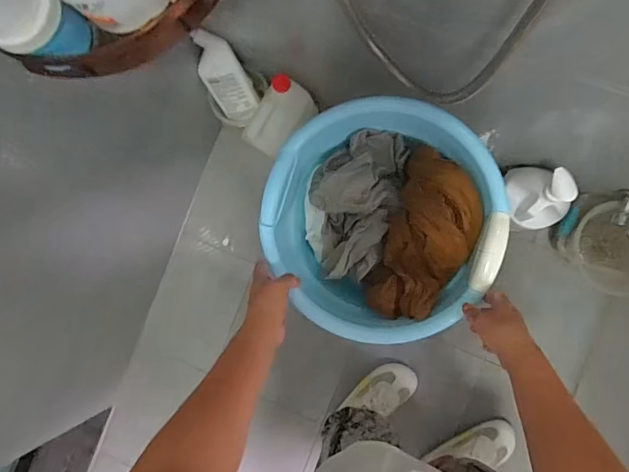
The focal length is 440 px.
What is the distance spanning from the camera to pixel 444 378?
1048 millimetres

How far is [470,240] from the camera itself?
64.5cm

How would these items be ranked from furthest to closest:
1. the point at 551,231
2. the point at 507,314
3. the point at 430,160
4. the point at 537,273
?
the point at 537,273
the point at 551,231
the point at 430,160
the point at 507,314

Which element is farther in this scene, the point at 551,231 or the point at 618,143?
the point at 551,231

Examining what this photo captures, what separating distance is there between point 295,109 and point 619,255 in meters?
0.730

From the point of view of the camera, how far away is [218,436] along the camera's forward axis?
401mm

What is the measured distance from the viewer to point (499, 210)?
614mm

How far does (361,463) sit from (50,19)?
2.180 feet

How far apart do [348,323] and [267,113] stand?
0.483 m

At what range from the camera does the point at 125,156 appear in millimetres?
855

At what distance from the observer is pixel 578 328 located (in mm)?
1013

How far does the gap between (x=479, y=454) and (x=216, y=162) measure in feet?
2.988

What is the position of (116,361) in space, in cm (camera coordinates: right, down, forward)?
(-46.7, 29.8, 110.9)

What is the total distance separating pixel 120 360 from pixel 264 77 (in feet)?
2.498

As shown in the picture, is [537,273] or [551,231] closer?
[551,231]

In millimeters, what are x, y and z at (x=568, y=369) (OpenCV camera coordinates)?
(607, 317, 1017)

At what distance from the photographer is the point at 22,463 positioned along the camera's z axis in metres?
1.226

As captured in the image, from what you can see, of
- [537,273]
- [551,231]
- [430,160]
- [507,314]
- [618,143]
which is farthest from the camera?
[537,273]

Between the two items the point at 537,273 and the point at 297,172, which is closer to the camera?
the point at 297,172

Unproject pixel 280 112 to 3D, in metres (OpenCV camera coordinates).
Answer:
(-0.066, -0.258, 0.927)

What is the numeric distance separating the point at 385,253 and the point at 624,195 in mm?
521

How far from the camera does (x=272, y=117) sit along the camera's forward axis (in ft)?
3.006

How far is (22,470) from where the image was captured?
1.227 m
